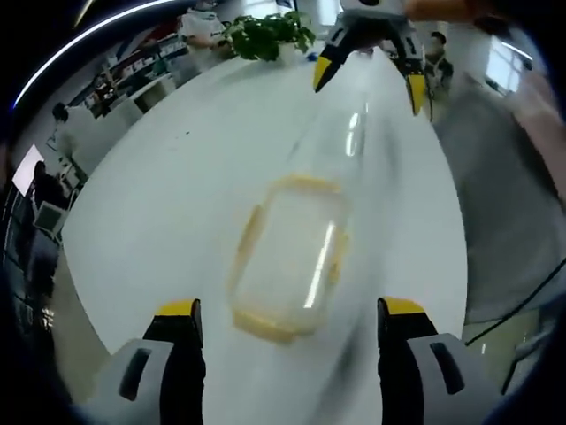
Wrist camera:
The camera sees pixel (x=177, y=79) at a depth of 182.0 cm.
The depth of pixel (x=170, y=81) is 182.7 cm.
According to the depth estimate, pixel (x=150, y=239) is 23.9 cm from the camera.
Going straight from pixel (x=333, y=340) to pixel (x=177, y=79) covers 311.2 cm.
